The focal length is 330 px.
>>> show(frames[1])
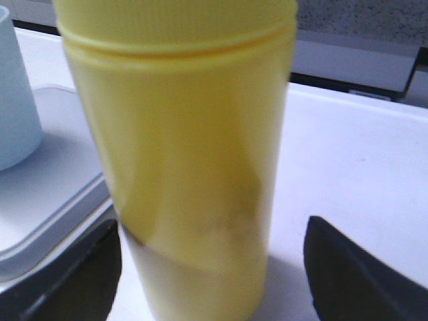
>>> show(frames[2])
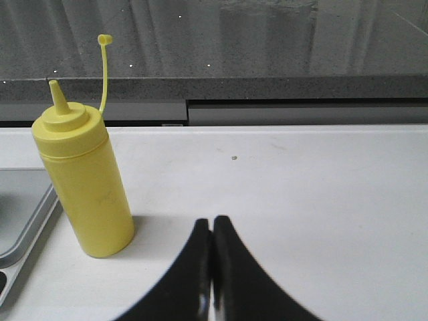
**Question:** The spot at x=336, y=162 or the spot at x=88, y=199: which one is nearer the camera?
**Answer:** The spot at x=88, y=199, I think.

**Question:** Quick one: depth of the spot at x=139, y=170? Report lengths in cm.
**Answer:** The spot at x=139, y=170 sits about 49.5 cm away.

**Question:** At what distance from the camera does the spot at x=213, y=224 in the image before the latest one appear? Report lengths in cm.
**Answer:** I'd say 10.3 cm.

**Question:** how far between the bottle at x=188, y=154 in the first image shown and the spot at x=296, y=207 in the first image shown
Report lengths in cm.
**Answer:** It's about 15.5 cm.

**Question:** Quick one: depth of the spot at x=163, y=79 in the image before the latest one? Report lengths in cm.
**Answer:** Roughly 7.3 cm from the viewpoint.

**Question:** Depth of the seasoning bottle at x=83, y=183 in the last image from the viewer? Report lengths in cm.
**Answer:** It's about 30.5 cm away.

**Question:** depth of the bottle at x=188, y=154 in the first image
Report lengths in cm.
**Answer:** About 8.5 cm from the camera.

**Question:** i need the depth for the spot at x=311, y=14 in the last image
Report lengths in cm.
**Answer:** Somewhere near 78.1 cm.

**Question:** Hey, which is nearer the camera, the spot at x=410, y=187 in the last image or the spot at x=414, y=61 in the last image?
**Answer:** Closer: the spot at x=410, y=187 in the last image

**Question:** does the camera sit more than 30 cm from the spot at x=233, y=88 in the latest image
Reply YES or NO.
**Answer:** YES

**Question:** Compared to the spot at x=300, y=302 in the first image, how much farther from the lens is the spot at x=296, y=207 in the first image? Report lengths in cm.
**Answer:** Roughly 5.1 cm.

